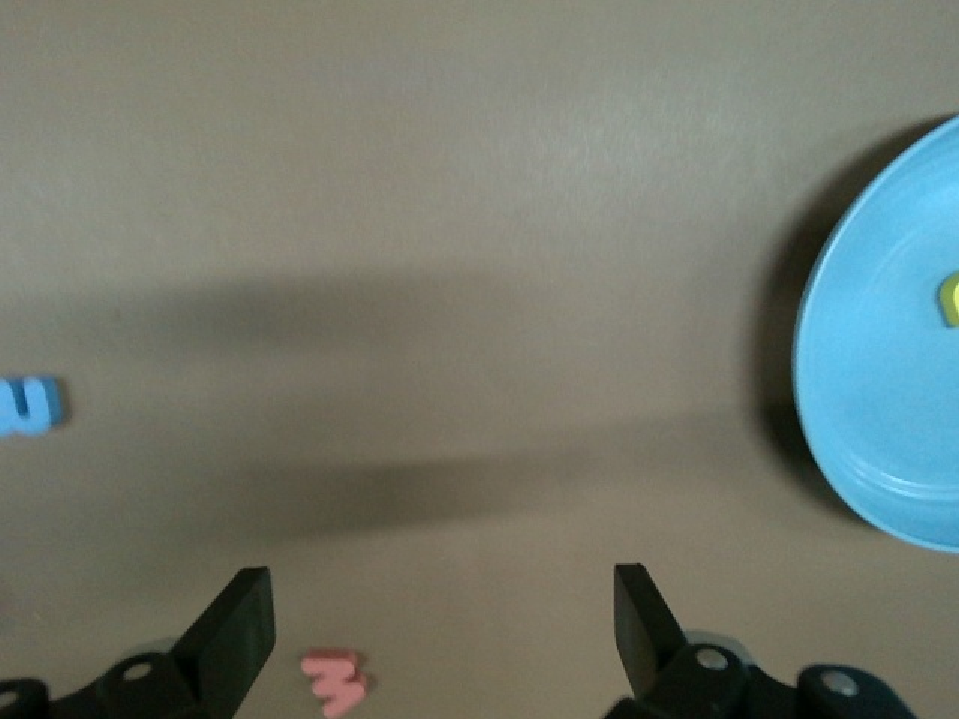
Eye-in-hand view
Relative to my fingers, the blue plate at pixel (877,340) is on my right.
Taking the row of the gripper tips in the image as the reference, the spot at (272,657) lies below it.
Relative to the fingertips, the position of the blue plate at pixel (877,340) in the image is higher.
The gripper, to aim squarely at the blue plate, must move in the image up.
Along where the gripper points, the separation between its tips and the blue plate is 9.8 centimetres.
